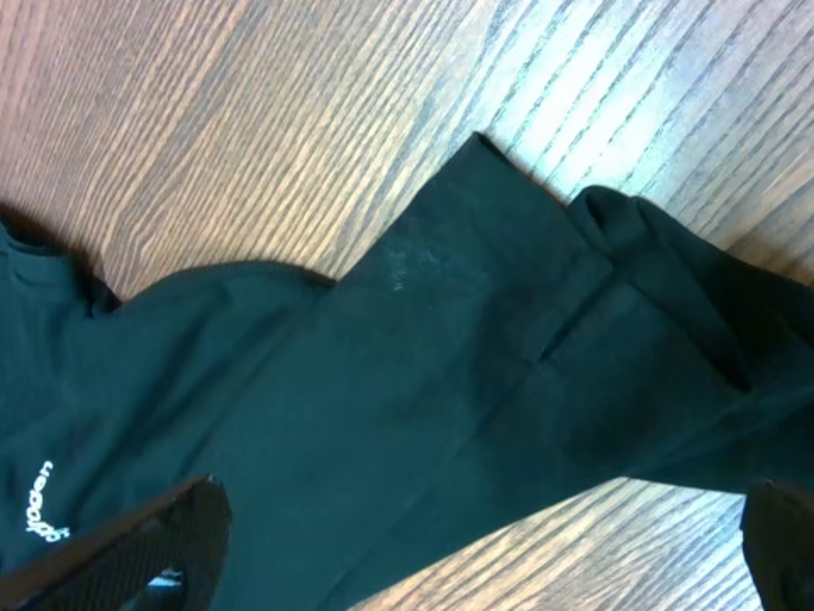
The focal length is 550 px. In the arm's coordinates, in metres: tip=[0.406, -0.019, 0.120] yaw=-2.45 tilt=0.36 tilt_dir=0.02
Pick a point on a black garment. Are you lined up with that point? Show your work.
Black garment: pixel (545, 350)
Going straight down, the gripper lands at: (578, 333)
Error right in the picture ≈ -0.013 m
Error up in the picture ≈ -0.008 m
Picture right, in the arm's axes = (cos(yaw), sin(yaw)) = (cos(-2.45), sin(-2.45)) = (-0.770, -0.638)
Picture up, in the arm's axes = (-sin(yaw), cos(yaw)) = (0.638, -0.770)
Move = error right · picture right + error up · picture up = -0.013 · (-0.770, -0.638) + (-0.008) · (0.638, -0.770) = (0.005, 0.014) m
Target = tip + move = (0.406, -0.019) + (0.005, 0.014) = (0.411, -0.005) m
Length of the move = √(0.005² + 0.014²) = 0.015 m
Lined up (within 0.02 m)? 0.015 < 0.02, so yes
